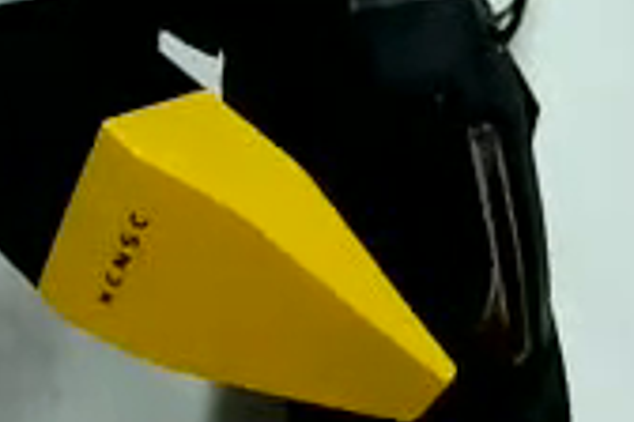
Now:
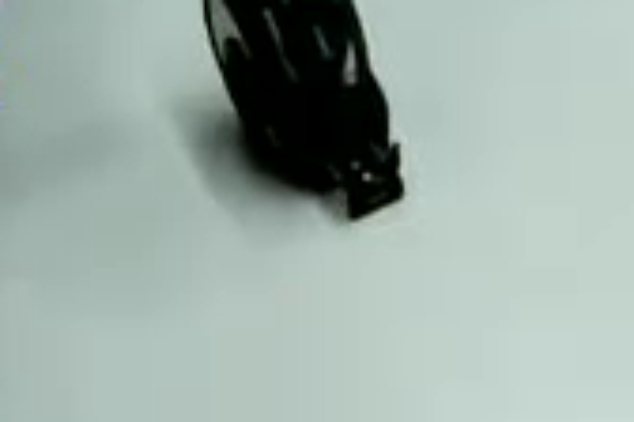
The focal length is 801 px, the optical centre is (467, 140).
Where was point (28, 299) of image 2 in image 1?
out of view
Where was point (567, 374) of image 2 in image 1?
out of view
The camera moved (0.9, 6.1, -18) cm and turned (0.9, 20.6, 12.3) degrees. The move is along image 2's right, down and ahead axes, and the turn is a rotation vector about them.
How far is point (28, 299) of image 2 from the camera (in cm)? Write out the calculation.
In image 1: out of view, so can't triangulate
Estimated depth ≈ 26.5 cm
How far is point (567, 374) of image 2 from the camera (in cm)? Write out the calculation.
In image 1: out of view, so can't triangulate
Estimated depth ≈ 22.1 cm
